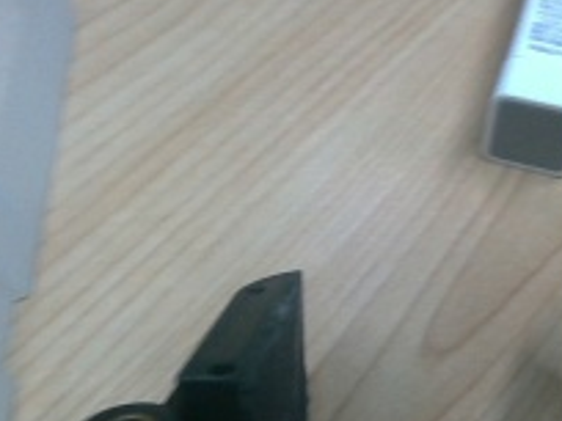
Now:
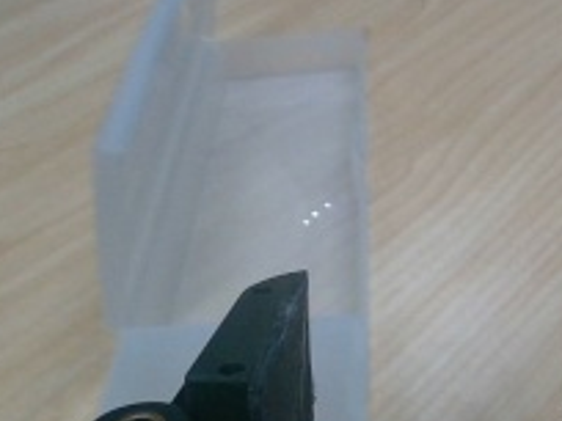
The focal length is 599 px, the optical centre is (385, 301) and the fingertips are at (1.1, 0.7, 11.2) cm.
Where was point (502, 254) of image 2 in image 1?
[264, 89]
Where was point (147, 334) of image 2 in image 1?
out of view
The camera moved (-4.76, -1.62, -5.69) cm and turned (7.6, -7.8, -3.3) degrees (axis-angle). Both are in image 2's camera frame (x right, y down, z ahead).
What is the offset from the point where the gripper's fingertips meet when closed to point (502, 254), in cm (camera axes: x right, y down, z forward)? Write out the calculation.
In image 1: (264, 89)
Lens distortion: small
With the camera's turn undone = (264, 89) rotated by (-7.6, 7.8, 3.3) degrees = (359, 174)
Disparity in x = 359 − 502 = -143 px
Pixels from centre = 359 − 385 = -26 px
Depth = (focal length × move right − pixels from centre × move ahead) / disparity = (599 × (-4.76) − (-26) × (-5.69)) / (-143) = (-2851.24 − 147.94) / (-143) = -2999.18 / (-143) = 21.0 cm
Right of the camera = (x − centre x) × depth / focal length = (502 − 385) × 21.0 / 599 = 4.1 cm
Down from the camera = (y − centre y) × depth / focal length = (254 − 301) × 21.0 / 599 = -1.6 cm
Offset = (right, down, depth) − fingertips = (4.1, -1.6, 21.0) − (1.1, 0.7, 11.2) = (3.0, -2.3, 9.8) cm
Between the fingers? no
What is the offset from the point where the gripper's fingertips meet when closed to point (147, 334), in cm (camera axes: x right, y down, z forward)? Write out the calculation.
In image 1: out of view, so can't triangulate
Depth ≈ 16.8 cm
Right of the camera = (x − centre x) × depth / focal length = (147 − 385) × 16.8 / 599 = -6.7 cm
Down from the camera = (y − centre y) × depth / focal length = (334 − 301) × 16.8 / 599 = 0.9 cm
Offset = (right, down, depth) − fingertips = (-6.7, 0.9, 16.8) − (1.1, 0.7, 11.2) = (-7.8, 0.2, 5.6) cm
Between the fingers? no
